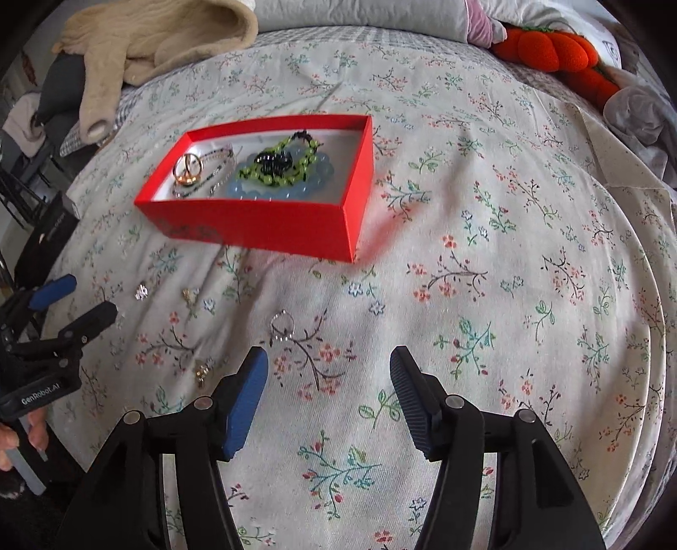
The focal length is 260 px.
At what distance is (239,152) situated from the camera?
0.638 ft

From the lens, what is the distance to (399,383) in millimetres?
99

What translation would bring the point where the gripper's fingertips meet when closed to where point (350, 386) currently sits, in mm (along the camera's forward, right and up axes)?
(13, 10, -21)

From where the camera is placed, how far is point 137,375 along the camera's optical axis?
0.504 ft

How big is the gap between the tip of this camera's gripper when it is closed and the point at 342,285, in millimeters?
54

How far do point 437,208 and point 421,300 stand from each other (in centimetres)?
7.8

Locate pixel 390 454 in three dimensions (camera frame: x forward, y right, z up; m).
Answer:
(0.121, 0.033, -0.094)

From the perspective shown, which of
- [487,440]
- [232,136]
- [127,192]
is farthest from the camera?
[127,192]

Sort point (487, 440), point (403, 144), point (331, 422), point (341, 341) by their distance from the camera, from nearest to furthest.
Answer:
point (487, 440) → point (331, 422) → point (341, 341) → point (403, 144)

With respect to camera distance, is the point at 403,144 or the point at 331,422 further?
the point at 403,144

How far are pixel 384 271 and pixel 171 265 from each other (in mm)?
179

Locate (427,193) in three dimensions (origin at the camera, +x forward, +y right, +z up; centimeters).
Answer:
(19.5, 8.0, 7.7)

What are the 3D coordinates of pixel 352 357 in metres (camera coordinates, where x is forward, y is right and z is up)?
(0.150, 0.013, -0.042)

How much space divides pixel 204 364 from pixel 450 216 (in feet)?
0.69

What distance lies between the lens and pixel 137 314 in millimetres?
181

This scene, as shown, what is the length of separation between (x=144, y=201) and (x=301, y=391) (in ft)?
0.61

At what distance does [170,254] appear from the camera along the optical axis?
0.20 m

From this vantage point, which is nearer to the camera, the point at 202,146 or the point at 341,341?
the point at 341,341

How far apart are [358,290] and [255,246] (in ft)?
0.28

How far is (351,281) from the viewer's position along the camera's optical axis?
0.550 ft

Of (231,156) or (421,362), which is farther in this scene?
(231,156)

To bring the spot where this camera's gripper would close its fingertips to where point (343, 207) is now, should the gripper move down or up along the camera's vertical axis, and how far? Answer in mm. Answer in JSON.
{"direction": "up", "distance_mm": 75}

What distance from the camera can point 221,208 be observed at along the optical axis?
0.486ft

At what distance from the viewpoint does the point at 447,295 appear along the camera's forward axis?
6.31 inches

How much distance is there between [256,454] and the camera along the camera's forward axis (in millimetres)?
124

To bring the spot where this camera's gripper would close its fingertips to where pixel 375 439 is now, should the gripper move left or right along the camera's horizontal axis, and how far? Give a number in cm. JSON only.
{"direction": "right", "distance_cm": 2.4}

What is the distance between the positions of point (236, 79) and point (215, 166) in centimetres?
33.8
